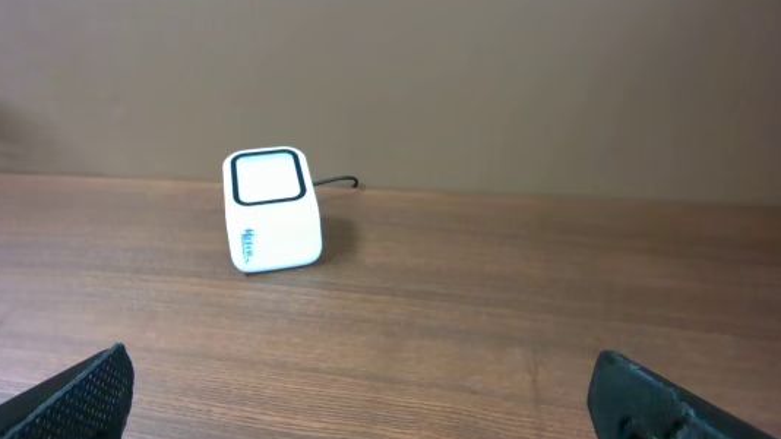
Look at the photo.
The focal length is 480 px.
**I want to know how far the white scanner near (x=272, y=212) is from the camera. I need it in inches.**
18.2 in

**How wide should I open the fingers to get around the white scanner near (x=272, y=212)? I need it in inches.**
3.5 in

